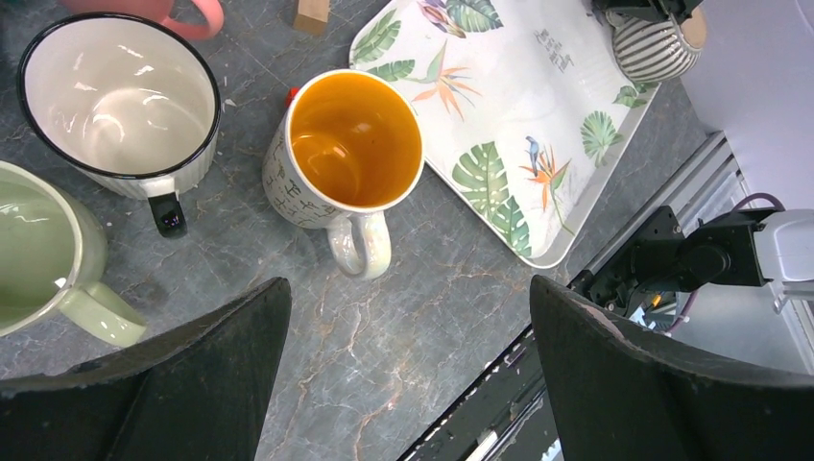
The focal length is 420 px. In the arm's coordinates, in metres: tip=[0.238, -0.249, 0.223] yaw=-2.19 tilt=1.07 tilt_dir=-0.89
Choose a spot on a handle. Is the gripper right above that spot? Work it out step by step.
Handle: at (363, 268)
Where the gripper would land: (297, 285)
Error right in the image ≈ 0.025 m
Error up in the image ≈ 0.010 m
Image right, in the arm's axes = (cos(yaw), sin(yaw)) = (cos(-2.19), sin(-2.19)) = (-0.580, -0.814)
Image up, in the arm's axes = (-sin(yaw), cos(yaw)) = (0.814, -0.580)
Move = error right × image right + error up × image up = 0.025 × (-0.580, -0.814) + 0.010 × (0.814, -0.580) = (-0.006, -0.026) m
Target = tip + move = (0.238, -0.249) + (-0.006, -0.026) = (0.232, -0.275) m
Distance to move = √((-0.006)² + (-0.026)²) = 0.027 m
Lined up (within 0.02 m)? 0.027 ≥ 0.02, so no
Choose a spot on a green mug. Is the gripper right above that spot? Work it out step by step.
Green mug: at (52, 235)
Where the gripper would land: (297, 285)
Error right in the image ≈ -0.161 m
Error up in the image ≈ 0.034 m
Image right, in the arm's axes = (cos(yaw), sin(yaw)) = (cos(-2.19), sin(-2.19)) = (-0.580, -0.814)
Image up, in the arm's axes = (-sin(yaw), cos(yaw)) = (0.814, -0.580)
Move = error right × image right + error up × image up = -0.161 × (-0.580, -0.814) + 0.034 × (0.814, -0.580) = (0.121, 0.111) m
Target = tip + move = (0.238, -0.249) + (0.121, 0.111) = (0.359, -0.138) m
Distance to move = √(0.121² + 0.111²) = 0.164 m
Lined up (within 0.02 m)? 0.164 ≥ 0.02, so no
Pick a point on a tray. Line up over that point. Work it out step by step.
Tray: at (530, 106)
Where the gripper would land: (297, 285)
Error right in the image ≈ 0.246 m
Error up in the image ≈ 0.195 m
Image right, in the arm's axes = (cos(yaw), sin(yaw)) = (cos(-2.19), sin(-2.19)) = (-0.580, -0.814)
Image up, in the arm's axes = (-sin(yaw), cos(yaw)) = (0.814, -0.580)
Move = error right × image right + error up × image up = 0.246 × (-0.580, -0.814) + 0.195 × (0.814, -0.580) = (0.016, -0.313) m
Target = tip + move = (0.238, -0.249) + (0.016, -0.313) = (0.254, -0.562) m
Distance to move = √(0.016² + (-0.313)²) = 0.313 m
Lined up before moving (within 0.02 m)? 0.313 ≥ 0.02, so no
